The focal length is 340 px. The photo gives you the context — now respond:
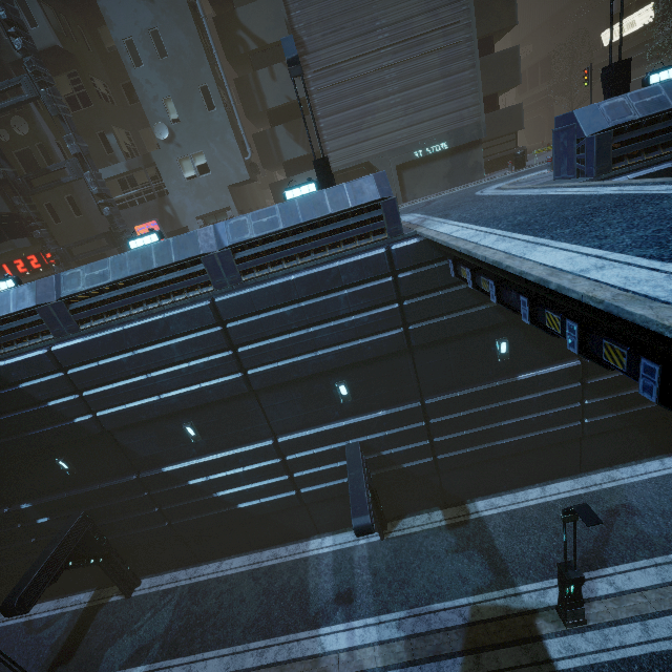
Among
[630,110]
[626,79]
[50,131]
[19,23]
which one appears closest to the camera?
[630,110]

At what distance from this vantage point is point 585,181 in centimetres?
1036

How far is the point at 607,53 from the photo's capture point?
3112 cm

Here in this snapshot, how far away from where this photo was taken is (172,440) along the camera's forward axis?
1334 centimetres

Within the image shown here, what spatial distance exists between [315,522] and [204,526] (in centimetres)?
494

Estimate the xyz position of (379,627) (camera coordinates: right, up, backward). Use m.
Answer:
(1.53, -10.24, -11.80)

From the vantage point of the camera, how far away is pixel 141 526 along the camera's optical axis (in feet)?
48.5

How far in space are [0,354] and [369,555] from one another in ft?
53.1

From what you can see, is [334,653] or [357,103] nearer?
[334,653]

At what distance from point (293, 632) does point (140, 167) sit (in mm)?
25200

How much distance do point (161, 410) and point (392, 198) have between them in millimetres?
11027

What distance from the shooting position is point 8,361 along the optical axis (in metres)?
11.6

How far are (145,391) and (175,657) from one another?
404 inches

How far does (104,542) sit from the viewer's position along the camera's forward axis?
581 inches

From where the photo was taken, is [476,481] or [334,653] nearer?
[334,653]

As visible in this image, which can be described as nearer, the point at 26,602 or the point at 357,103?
the point at 26,602

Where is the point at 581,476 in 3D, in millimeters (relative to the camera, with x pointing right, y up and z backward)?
(10706, -6121, -14672)

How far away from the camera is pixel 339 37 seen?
17.3m

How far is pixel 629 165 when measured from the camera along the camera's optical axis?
10500mm

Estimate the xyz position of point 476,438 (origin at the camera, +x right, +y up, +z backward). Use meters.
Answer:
(5.64, -4.12, -13.52)

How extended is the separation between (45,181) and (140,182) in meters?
5.35

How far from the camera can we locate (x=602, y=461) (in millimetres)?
14508

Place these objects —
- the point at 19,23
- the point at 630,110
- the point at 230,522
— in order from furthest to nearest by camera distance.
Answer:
the point at 19,23
the point at 230,522
the point at 630,110
